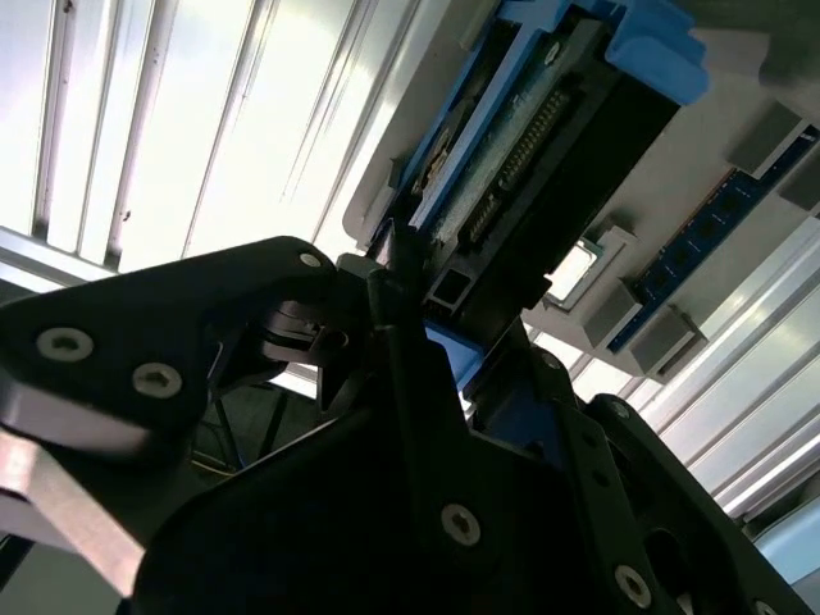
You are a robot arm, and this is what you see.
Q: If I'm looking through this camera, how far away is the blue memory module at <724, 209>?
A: 0.240 metres
